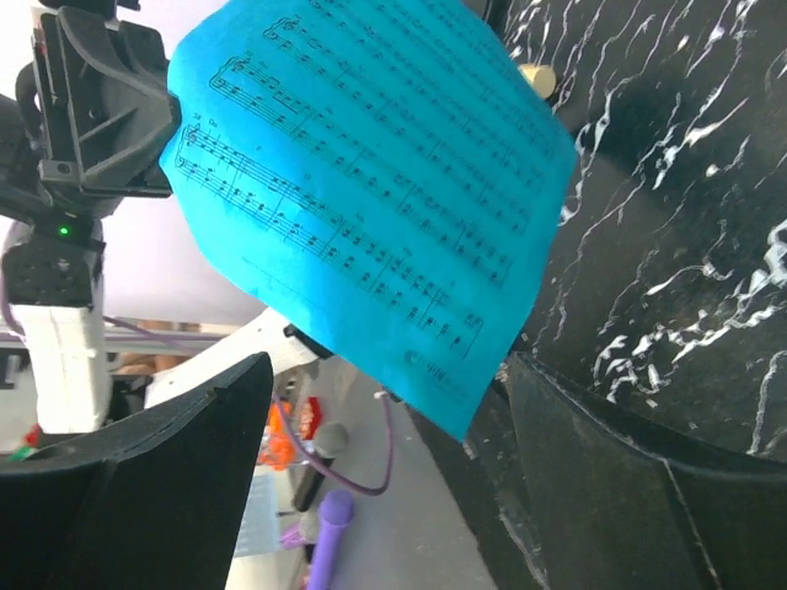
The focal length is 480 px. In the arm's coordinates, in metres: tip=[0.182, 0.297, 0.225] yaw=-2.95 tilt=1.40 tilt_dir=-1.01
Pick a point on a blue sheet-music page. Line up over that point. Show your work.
Blue sheet-music page: pixel (367, 166)
Where the gripper would land: (773, 395)
Error right in the image ~ -0.046 m
Error up in the image ~ 0.099 m
Image right, in the arm's axes = (cos(yaw), sin(yaw)) = (cos(-2.95), sin(-2.95)) = (-0.982, -0.190)
Image up, in the arm's axes = (-sin(yaw), cos(yaw)) = (0.190, -0.982)
Move = error right * image right + error up * image up = -0.046 * (-0.982, -0.190) + 0.099 * (0.190, -0.982) = (0.064, -0.088) m
Target = tip + move = (0.182, 0.297) + (0.064, -0.088) = (0.246, 0.209) m
Distance to move = sqrt(0.064**2 + (-0.088)**2) = 0.109 m
Lined up already (within 0.02 m)? 0.109 >= 0.02, so no
